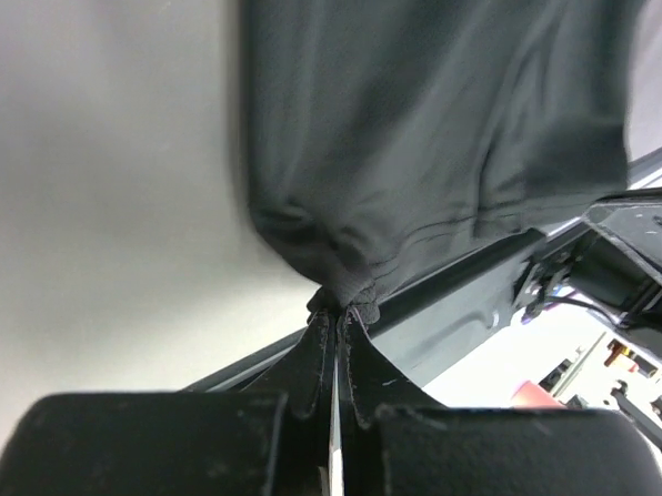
Input: Looking at this photo, what's the depth of pixel 214,208? In centimeters, please.
Output: 12.9cm
Input: Let me know the depth of pixel 33,372. In centimeters, please.
Output: 12.3cm
Input: I need to know: is pixel 186,195 nearer the camera than pixel 449,296 is? Yes or no?
Output: yes
Input: Find the real distance, not the image one, between pixel 33,372 and pixel 214,208. In centimeters, please.
Output: 7.0cm
